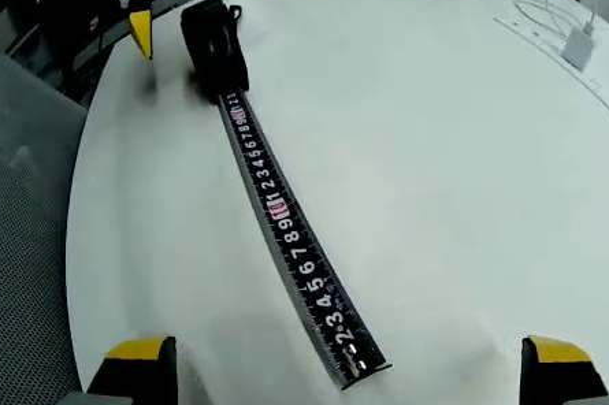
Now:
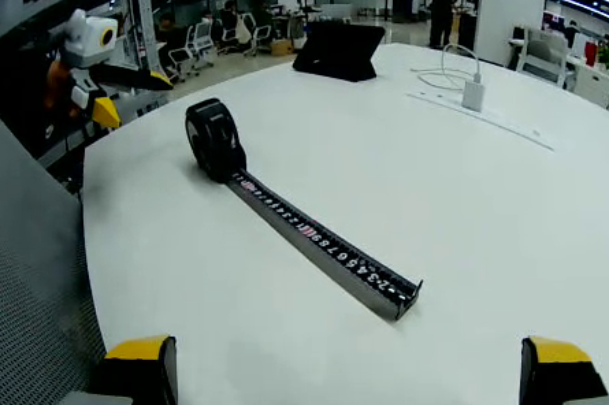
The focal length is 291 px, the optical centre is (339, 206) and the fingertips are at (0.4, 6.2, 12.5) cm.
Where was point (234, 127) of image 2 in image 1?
[233, 35]
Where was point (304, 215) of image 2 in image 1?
[283, 180]
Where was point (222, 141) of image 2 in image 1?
[213, 53]
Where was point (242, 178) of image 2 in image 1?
[236, 102]
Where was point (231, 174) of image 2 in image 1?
[226, 94]
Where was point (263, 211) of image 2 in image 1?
[239, 159]
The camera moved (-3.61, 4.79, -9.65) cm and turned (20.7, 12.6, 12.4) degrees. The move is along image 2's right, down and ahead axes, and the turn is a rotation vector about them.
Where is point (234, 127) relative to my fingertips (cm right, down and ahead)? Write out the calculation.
In image 1: (233, 35)
Lens distortion: too large to triangulate
Depth by eye ≈ 30.3 cm
Right of the camera ≈ -11.8 cm
Down from the camera ≈ -8.8 cm
Offset = (right, down, depth) - fingertips = (-11.8, -8.8, 30.3) - (0.4, 6.2, 12.5) = (-12.2, -15.0, 17.8) cm
Between the fingers? no
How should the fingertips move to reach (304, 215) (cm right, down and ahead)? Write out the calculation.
In image 1: (283, 180)
Lens distortion: small
Without the rotation = (283, 180) rotated by (-20.7, -12.6, -12.4) degrees = (216, 311)
Parallax in y = 311 - 215 = 96 px
Pixels from centre = 311 - 206 = 105 px
Depth = (focal length × move down - pixels from centre × move ahead) / parallax = (291 × 4.79 - 105 × (-9.65)) / 96 = (1393.89 - (-1013.25)) / 96 = 2407.14 / 96 = 25.1 cm
Right of the camera = (x - centre x) × depth / focal length = (304 - 339) × 25.1 / 291 = -3.0 cm
Down from the camera = (y - centre y) × depth / focal length = (215 - 206) × 25.1 / 291 = 0.8 cm
Offset = (right, down, depth) - fingertips = (-3.0, 0.8, 25.1) - (0.4, 6.2, 12.5) = (-3.4, -5.4, 12.6) cm
Between the fingers? no
